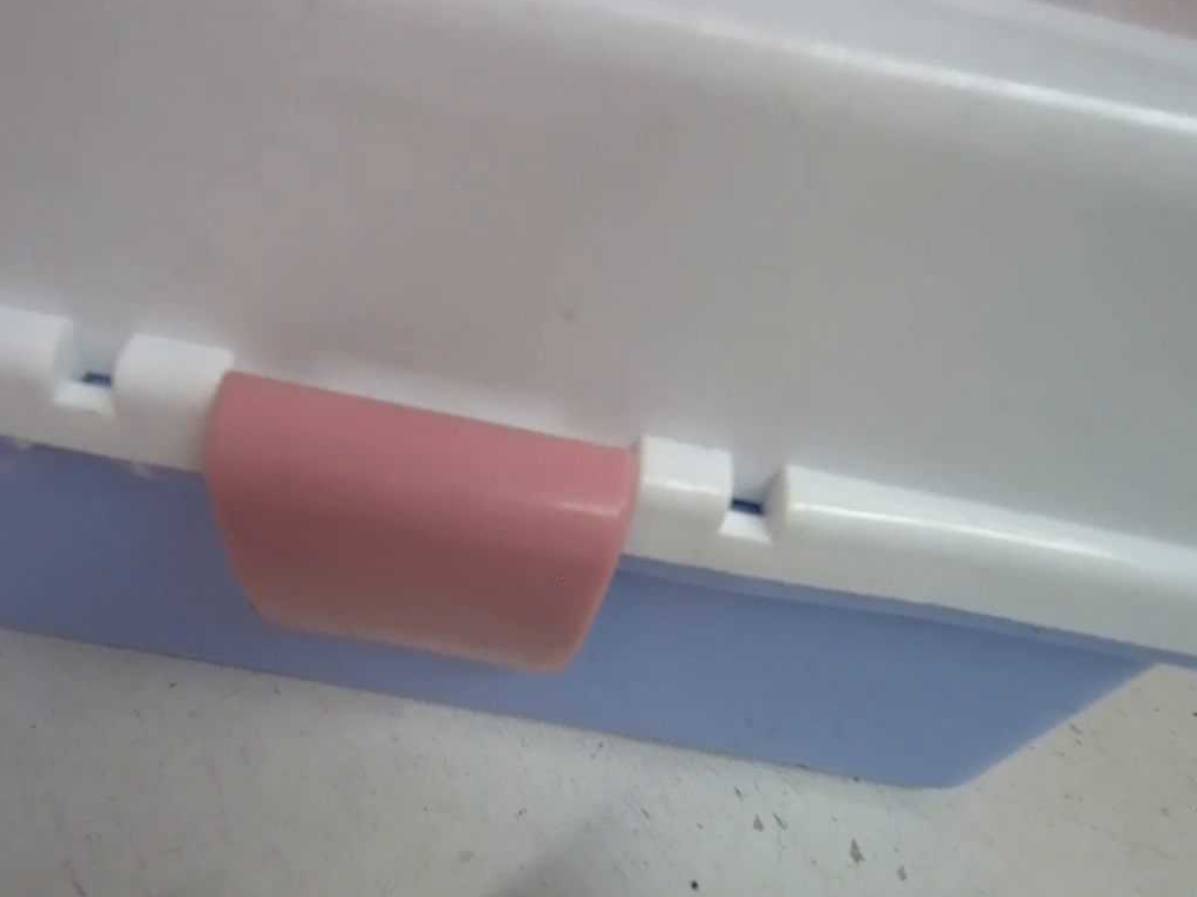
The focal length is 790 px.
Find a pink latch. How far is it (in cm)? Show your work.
Pixel: (420, 531)
Endpoints: (210, 489), (613, 570)
Apparent span = √((613 − 210)² + (570 − 489)²) = 411 px
True span ≈ 4.6 cm
Distance = focal length × true span ÷ apparent span = 790 × 4.6 ÷ 411 = 8.8 cm
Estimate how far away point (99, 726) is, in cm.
14.8
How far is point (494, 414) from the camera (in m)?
0.093
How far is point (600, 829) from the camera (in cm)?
15.3
